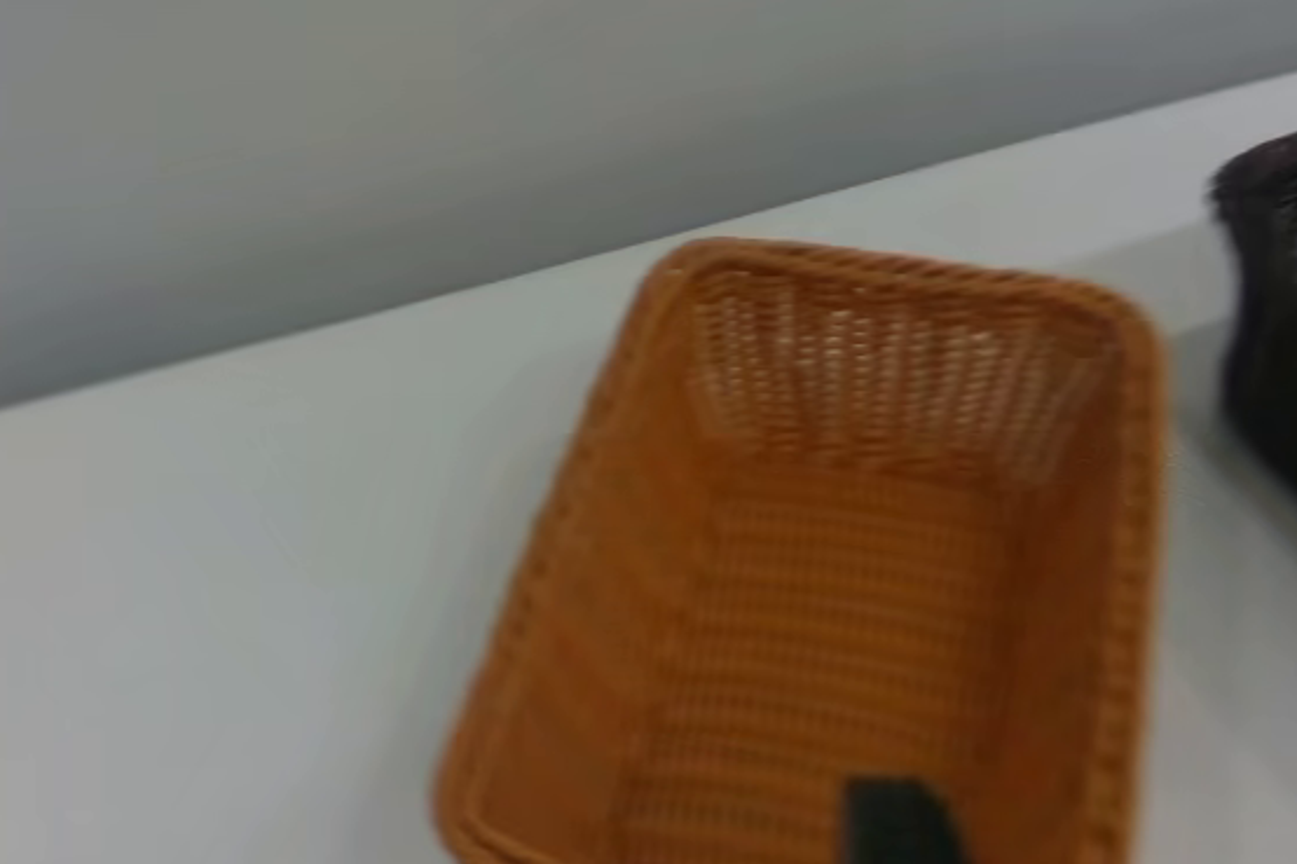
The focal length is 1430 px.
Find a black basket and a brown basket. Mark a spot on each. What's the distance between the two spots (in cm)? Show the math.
Black basket: pixel (1286, 195), depth ≈ 60.3 cm
Brown basket: pixel (843, 544), depth ≈ 61.2 cm
Gap across the image ≈ 23.2 cm
Depth gap = 61.2 - 60.3 = 0.9 cm
Total distance = sqrt(gap across the image^2 + depth gap^2) = sqrt(23.2^2 + 0.9^2) = 23.2 cm
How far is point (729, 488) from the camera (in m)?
0.633
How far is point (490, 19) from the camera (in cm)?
70.0
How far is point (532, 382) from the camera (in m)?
0.693
